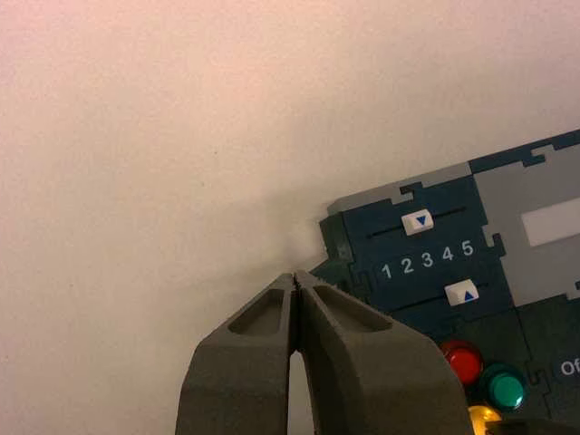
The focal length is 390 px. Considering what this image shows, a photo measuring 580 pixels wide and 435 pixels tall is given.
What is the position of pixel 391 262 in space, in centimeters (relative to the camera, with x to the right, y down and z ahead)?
(7.2, 3.2, 28.4)

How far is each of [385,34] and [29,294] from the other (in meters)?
0.43

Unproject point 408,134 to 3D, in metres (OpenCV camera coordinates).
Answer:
(0.112, -0.079, 0.378)

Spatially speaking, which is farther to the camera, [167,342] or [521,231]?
[167,342]

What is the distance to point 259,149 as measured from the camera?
0.38 metres

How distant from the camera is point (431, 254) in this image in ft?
0.93

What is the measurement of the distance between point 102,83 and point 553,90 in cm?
43.5

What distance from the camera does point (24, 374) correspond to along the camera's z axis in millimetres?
364

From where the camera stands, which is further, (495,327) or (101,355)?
(101,355)

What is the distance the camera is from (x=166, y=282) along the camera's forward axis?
369 mm

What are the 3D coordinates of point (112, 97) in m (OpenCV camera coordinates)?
(-0.176, -0.120, 0.379)

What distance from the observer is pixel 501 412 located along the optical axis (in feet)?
0.92

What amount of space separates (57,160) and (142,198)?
0.313 ft

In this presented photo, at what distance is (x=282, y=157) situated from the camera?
1.234 feet

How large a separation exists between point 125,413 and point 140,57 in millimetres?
348

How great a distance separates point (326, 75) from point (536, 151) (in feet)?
0.63

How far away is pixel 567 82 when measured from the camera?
382 millimetres

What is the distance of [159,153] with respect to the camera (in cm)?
37.6

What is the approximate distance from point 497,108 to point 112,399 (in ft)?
1.51

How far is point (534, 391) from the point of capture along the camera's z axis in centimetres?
28.1
